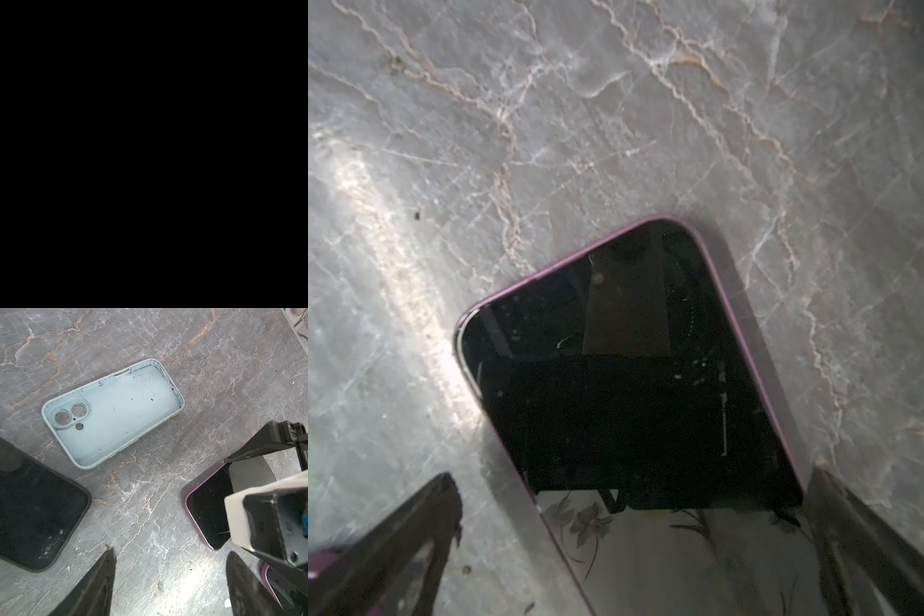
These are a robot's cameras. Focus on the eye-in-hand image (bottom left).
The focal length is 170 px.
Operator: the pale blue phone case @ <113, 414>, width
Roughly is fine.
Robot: That'd be about 3 inches.
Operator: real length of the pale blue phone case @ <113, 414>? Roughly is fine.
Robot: About 6 inches, I think.
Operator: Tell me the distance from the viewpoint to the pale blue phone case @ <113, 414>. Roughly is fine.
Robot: Estimated at 8 inches.
